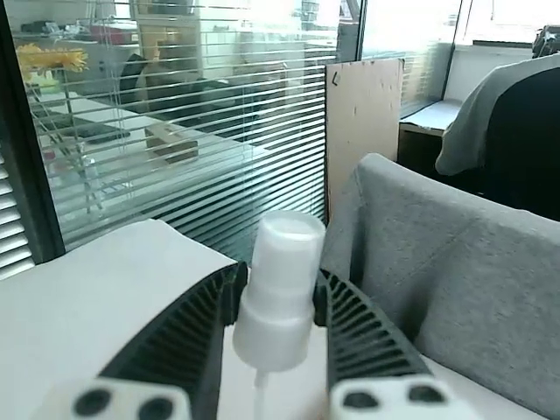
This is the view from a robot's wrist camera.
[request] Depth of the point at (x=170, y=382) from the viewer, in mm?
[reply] 82 mm
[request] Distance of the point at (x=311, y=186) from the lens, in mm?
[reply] 1408 mm
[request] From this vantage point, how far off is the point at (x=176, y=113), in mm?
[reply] 865 mm
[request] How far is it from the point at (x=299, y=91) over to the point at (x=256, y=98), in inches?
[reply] 7.9 in
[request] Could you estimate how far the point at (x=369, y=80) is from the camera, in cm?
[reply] 135.3 cm
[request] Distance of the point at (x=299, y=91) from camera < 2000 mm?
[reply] yes
